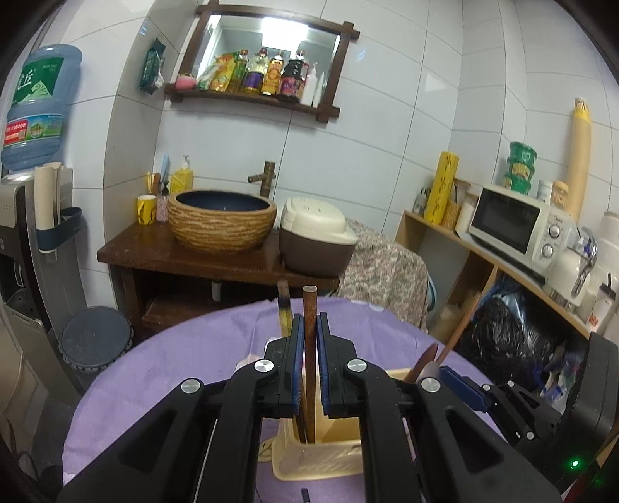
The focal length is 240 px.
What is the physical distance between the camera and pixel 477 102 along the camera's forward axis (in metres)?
0.83

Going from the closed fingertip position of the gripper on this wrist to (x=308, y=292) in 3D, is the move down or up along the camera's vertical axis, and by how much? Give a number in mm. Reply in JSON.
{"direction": "up", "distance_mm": 18}

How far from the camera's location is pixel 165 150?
831mm

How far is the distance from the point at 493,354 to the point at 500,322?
4.15 inches

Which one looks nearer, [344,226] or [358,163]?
[344,226]

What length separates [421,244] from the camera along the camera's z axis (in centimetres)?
130.6

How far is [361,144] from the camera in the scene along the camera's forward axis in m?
1.02

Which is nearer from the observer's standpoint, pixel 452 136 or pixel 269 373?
pixel 269 373

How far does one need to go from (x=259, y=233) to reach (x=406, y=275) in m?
0.52

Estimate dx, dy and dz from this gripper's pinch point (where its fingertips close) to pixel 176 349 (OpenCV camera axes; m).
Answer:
(-0.221, 0.114, 0.200)

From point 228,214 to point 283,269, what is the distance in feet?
0.74

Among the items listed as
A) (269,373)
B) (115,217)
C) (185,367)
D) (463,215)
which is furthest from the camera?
(463,215)

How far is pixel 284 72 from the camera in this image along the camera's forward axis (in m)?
0.73

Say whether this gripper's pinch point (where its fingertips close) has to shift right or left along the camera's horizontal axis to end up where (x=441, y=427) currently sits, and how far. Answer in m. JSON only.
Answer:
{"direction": "right", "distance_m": 0.035}

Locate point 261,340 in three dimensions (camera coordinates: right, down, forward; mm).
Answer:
(-87, 145, 406)

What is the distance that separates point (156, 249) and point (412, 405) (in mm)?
772

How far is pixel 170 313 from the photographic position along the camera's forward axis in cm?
76.6

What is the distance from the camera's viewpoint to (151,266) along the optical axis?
58.0cm

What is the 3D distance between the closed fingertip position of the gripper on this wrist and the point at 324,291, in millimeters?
613

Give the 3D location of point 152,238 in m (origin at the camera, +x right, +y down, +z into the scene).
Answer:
(-0.541, -0.071, 0.683)

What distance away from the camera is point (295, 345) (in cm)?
9.0

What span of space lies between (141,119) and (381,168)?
1.10 meters

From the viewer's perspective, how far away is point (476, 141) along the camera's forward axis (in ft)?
2.93

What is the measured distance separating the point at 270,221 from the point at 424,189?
888 millimetres

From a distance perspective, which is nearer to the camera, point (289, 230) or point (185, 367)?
point (185, 367)

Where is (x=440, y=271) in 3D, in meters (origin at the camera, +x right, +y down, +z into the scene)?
(0.703, 0.061, 1.142)

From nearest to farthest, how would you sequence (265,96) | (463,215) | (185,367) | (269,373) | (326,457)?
1. (269,373)
2. (326,457)
3. (185,367)
4. (265,96)
5. (463,215)
